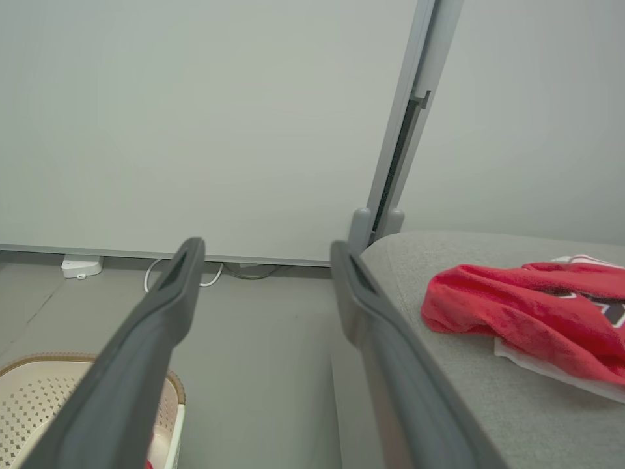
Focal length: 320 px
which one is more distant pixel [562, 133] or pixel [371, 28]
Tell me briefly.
Farther: pixel [562, 133]
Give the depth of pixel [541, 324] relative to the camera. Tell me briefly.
25.2 centimetres, roughly.
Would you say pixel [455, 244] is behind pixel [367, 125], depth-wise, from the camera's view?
No
